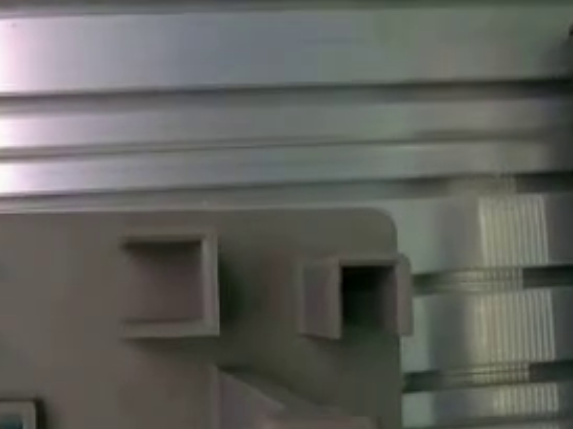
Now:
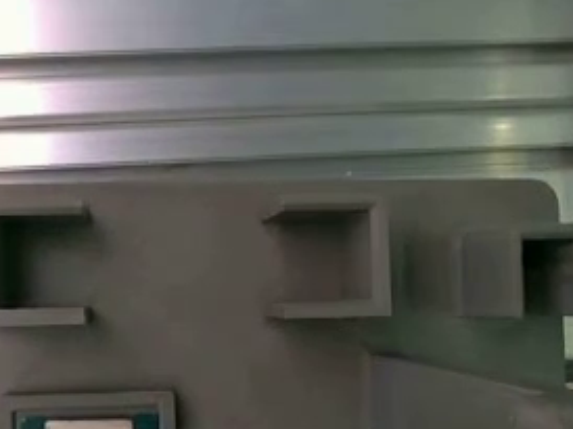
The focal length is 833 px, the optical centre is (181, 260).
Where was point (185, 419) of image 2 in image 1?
[48, 427]
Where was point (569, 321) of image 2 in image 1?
[404, 338]
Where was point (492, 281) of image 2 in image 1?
[320, 303]
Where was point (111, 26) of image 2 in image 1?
out of view
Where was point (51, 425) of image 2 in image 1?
out of view
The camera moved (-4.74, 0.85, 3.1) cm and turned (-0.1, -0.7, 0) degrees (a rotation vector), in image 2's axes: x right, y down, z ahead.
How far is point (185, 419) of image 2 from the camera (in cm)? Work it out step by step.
Match in image 1: (48, 427)
Lens distortion: small
Without the rotation = (48, 427) rotated by (0.1, 0.7, 0) degrees = (58, 425)
Shift in x = 58 - 185 = -127 px
Pixels from centre = 58 - 181 = -123 px
Depth = (focal length * move right - pixels from centre * move ahead) / shift = (833 * (-4.74) - (-123) * 3.1) / (-127) = (-3948.42 - (-381.3)) / (-127) = -3567.12 / (-127) = 28.1 cm
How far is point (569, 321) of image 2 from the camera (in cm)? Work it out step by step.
Match in image 1: (404, 338)
Lens distortion: small
Without the rotation = (404, 338) rotated by (0.1, 0.7, 0) degrees = (415, 337)
Shift in x = 415 - 569 = -154 px
Pixels from centre = 415 - 181 = 234 px
Depth = (focal length * move right - pixels from centre * move ahead) / shift = (833 * (-4.74) - 234 * 3.1) / (-154) = (-3948.42 - 725.4) / (-154) = -4673.82 / (-154) = 30.3 cm
